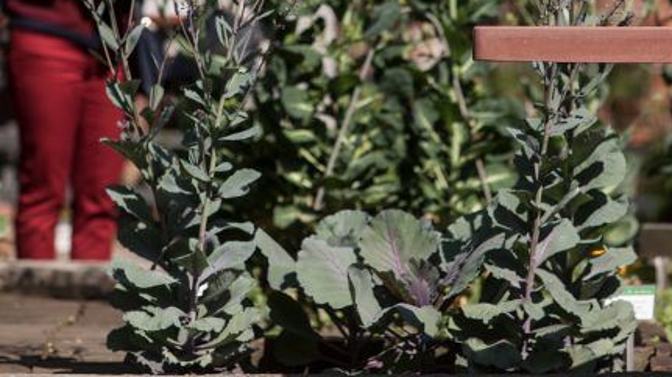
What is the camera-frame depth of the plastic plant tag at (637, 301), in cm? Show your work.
Opposite edges: (608, 302), (655, 302)
Actual span across the line of sight ≈ 12.0 cm
Span in the image = 655 − 608 = 47 px
Focal length ≈ 4010 px
Depth = focal length × actual span ÷ span in the image = 4010 × 12.0 ÷ 47 = 1023.8 cm
